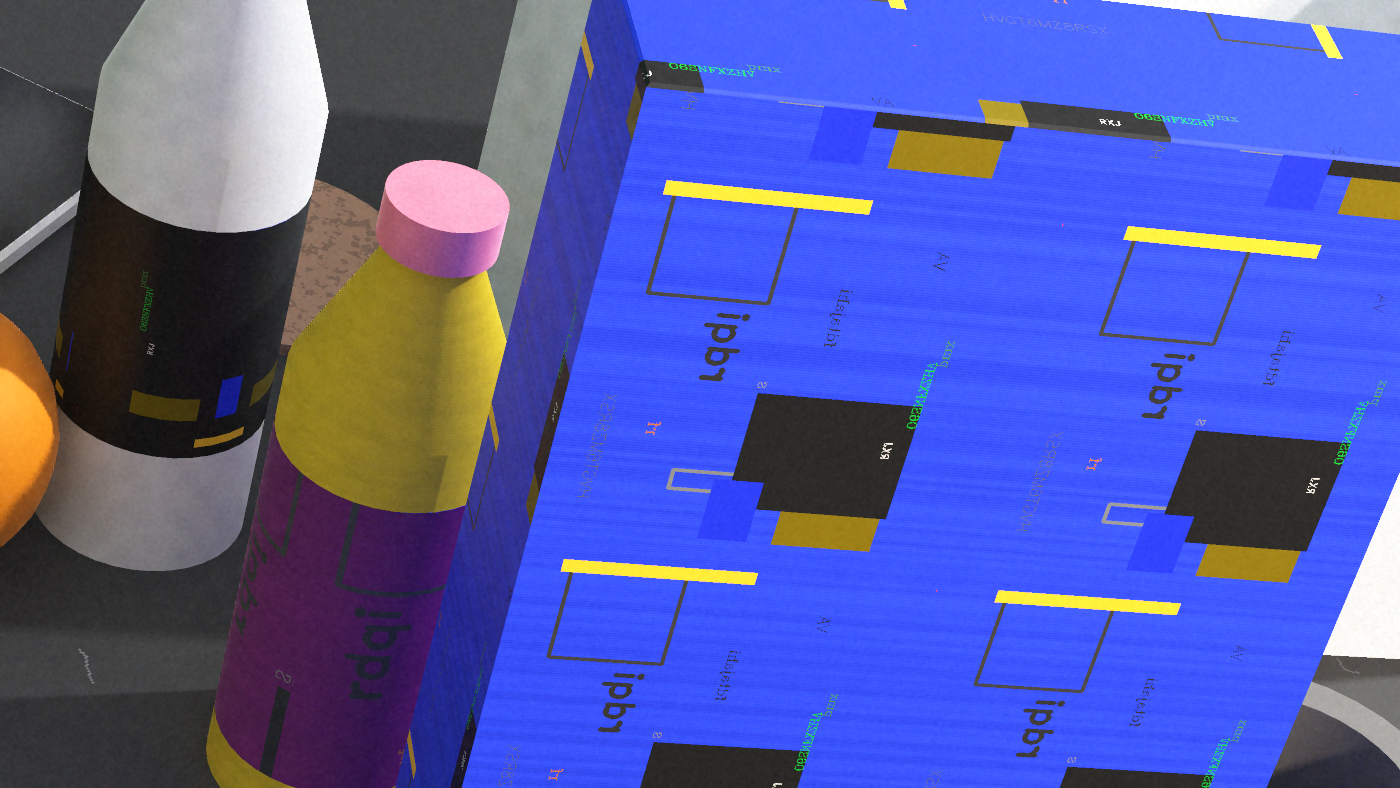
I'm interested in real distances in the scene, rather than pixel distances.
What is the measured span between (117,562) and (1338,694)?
0.338 meters

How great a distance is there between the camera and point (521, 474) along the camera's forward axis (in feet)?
2.832

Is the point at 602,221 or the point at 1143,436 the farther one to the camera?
the point at 1143,436

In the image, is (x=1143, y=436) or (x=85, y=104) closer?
(x=1143, y=436)

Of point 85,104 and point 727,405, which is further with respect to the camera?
point 85,104

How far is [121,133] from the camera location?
1012mm

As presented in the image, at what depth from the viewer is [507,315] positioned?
120.7 cm

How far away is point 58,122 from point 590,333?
18.00 inches

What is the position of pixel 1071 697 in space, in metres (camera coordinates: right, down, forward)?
(0.086, 0.070, 0.910)

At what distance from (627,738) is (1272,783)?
0.878 feet

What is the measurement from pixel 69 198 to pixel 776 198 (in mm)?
449

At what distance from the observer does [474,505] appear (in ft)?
2.973

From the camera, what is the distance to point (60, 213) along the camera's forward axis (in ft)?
3.935

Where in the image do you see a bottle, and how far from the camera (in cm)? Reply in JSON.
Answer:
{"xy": [364, 497], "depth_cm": 95.2}

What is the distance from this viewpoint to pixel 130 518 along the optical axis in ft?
3.524

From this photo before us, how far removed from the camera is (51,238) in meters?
1.200

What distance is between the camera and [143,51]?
1.006 metres

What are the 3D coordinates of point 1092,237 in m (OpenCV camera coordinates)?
(0.082, -0.033, 0.828)
